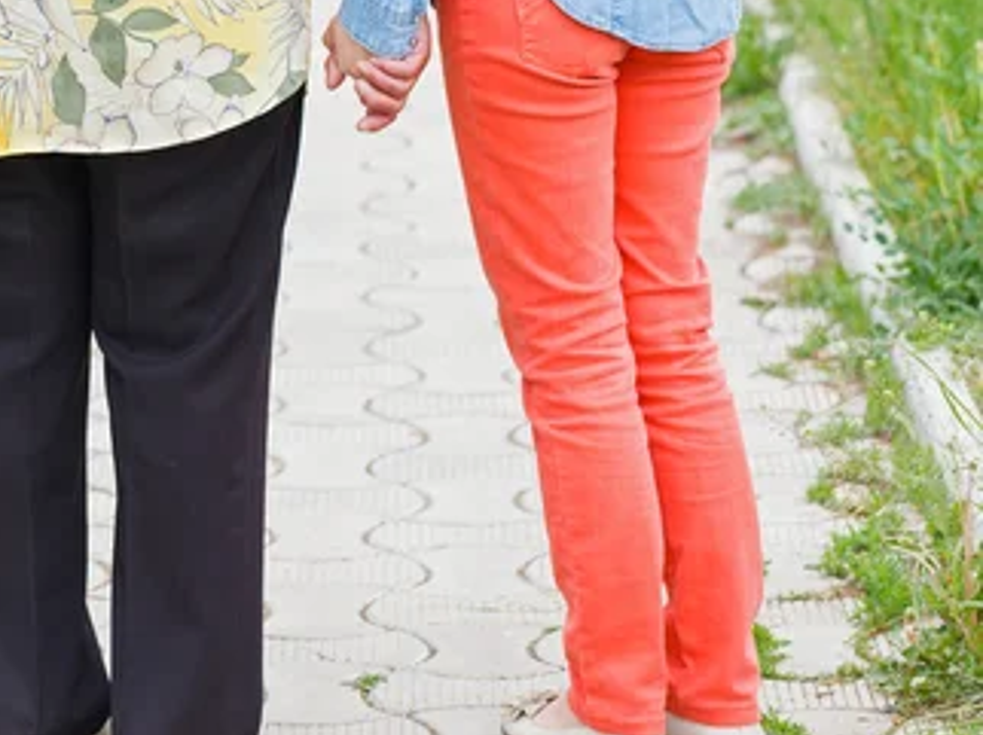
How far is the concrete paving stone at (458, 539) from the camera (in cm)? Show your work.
Edges: (373, 545), (546, 537)
Physical size ≈ 26.3 cm
Size in the image = √((546 - 373)² + (545 - 537)²) = 173 px
Focal length ≈ 6040 px
Distance from the camera = focal length × physical size / size in the image = 6040 × 26.3 / 173 = 918.2 cm
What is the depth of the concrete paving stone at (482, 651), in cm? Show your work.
Edges: (419, 641), (558, 641)
Physical size ≈ 19.0 cm
Size in the image = 558 - 419 = 139 px
Distance from the camera = focal length × physical size / size in the image = 6040 × 19.0 / 139 = 825.6 cm
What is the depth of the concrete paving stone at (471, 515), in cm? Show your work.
Edges: (415, 520), (540, 520)
Physical size ≈ 19.6 cm
Size in the image = 540 - 415 = 125 px
Distance from the camera = focal length × physical size / size in the image = 6040 × 19.6 / 125 = 947.1 cm
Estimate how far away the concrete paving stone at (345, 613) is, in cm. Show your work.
Edges: (265, 610), (406, 623)
Physical size ≈ 20.0 cm
Size in the image = √((406 - 265)² + (623 - 610)²) = 142 px
Distance from the camera = focal length × physical size / size in the image = 6040 × 20.0 / 142 = 850.7 cm
